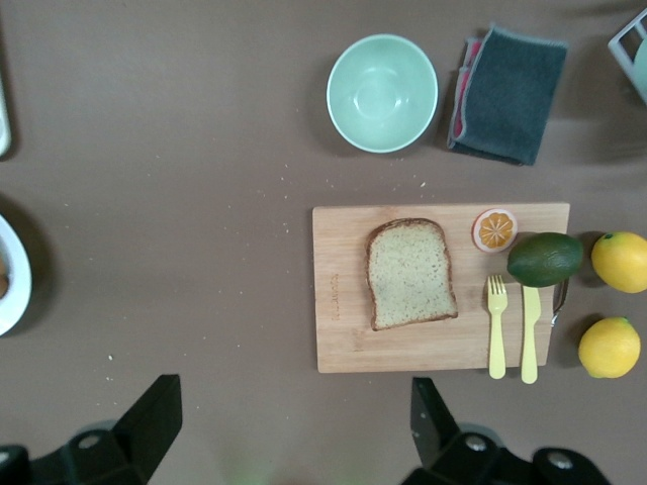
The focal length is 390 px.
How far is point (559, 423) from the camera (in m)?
0.602
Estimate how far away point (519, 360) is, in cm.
55.6
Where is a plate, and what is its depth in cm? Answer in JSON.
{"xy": [14, 302], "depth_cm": 51.5}
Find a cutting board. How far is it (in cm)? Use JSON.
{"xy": [457, 343], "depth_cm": 55.0}
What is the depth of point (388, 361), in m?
0.556
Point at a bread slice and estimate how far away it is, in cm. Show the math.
Pixel: (407, 255)
Edge pixels: (367, 277), (450, 265)
Span in pixels = √((450 - 367)² + (277 - 265)²) = 84 px
Real span ≈ 10.7 cm
Depth = focal length · real span / span in pixels = 390 · 10.7 / 84 = 49.7 cm
